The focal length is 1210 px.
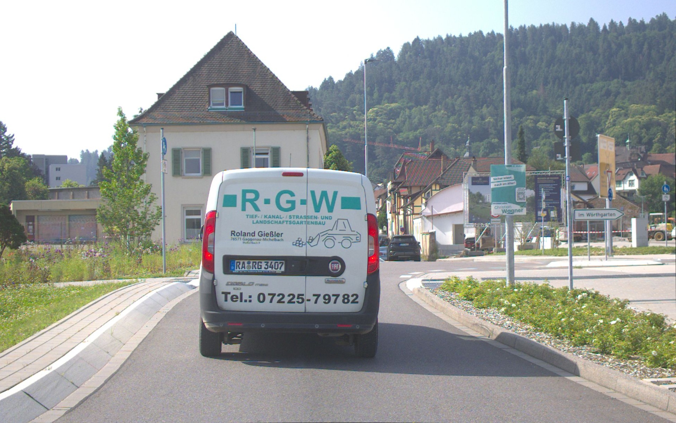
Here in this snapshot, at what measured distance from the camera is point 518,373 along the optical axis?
1095 centimetres

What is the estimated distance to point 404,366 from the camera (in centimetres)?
1127

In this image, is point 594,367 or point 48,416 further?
point 594,367

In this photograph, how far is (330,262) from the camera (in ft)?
36.0

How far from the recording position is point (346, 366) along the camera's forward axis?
441 inches

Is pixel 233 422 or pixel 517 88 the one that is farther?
pixel 517 88

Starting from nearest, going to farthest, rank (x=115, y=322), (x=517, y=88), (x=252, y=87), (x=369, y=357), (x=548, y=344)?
(x=369, y=357) < (x=548, y=344) < (x=115, y=322) < (x=517, y=88) < (x=252, y=87)

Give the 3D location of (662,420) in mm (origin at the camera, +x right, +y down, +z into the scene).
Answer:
(2320, 1497, 8557)

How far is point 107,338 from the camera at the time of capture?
11978mm

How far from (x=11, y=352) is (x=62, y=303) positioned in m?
6.29

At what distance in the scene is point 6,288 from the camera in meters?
20.4

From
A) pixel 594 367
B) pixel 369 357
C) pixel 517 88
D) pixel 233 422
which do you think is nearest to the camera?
pixel 233 422

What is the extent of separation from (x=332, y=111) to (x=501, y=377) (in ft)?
209

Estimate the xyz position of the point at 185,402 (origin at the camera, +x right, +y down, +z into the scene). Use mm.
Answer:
(-1123, 1441, 8994)

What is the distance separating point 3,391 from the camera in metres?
8.50

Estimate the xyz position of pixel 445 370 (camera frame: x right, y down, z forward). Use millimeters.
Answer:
(1004, 1482, 11020)

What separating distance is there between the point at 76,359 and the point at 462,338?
5048 millimetres

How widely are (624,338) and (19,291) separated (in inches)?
410

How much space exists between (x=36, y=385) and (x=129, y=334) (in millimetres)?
4117

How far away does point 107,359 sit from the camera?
11066 mm

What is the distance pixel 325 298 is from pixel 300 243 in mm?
549

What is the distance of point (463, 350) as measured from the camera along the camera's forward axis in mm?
12630

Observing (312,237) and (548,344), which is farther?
(548,344)
